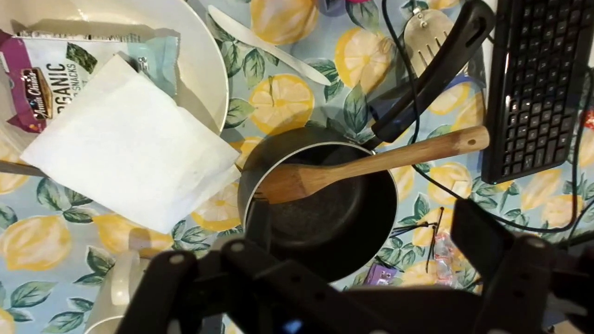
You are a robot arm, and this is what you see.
- further back: the long black handle @ (436,69) or point (391,302): the long black handle @ (436,69)
- depth excess of point (533,15) over point (289,297): 31.9 centimetres
- the purple-and-white snack packet @ (34,92) depth value: 29.2 centimetres
- more distant of point (431,110) / point (151,49): point (431,110)
- point (336,51) depth estimate: 39.4 centimetres
- point (368,76) depth estimate: 41.9 centimetres
